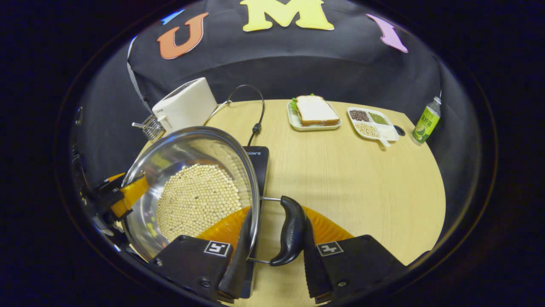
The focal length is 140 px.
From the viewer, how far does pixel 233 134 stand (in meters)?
0.379

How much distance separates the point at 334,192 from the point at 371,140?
0.703 ft

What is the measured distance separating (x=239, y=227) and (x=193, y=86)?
18.51 inches

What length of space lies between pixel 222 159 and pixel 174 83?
682 millimetres

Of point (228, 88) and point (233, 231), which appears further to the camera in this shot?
point (228, 88)

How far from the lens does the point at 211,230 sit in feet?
0.287

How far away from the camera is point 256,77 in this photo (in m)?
0.506

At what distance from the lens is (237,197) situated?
193mm

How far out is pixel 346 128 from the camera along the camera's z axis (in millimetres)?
352

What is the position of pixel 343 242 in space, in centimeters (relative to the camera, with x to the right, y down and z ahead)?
(4.5, 6.3, 6.3)

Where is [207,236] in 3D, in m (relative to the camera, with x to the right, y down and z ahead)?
(-0.049, 0.068, 0.077)

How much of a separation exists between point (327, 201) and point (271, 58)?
597 millimetres

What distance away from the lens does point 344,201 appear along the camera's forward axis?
8.86 inches

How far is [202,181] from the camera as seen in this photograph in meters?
0.219

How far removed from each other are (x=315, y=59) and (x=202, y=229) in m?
0.685

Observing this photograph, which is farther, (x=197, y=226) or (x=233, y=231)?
(x=197, y=226)

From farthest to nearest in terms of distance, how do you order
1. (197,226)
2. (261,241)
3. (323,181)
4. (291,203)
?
(323,181)
(261,241)
(197,226)
(291,203)

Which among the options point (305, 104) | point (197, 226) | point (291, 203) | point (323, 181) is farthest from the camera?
point (305, 104)

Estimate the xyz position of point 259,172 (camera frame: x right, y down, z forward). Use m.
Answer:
(-0.024, 0.029, 0.228)

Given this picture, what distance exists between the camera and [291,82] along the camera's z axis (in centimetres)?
51.3

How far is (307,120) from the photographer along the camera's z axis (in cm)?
33.6

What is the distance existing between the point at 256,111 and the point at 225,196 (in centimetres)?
35.8

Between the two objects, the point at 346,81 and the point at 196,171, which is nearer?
the point at 196,171
